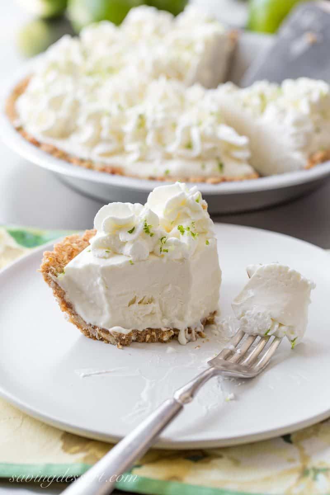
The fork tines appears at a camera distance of 43.4 cm.
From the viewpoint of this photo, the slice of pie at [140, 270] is 43.6 cm away.
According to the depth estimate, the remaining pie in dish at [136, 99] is 64.3 cm from the camera.
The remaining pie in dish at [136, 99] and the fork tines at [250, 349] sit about 25.8 cm from each other.
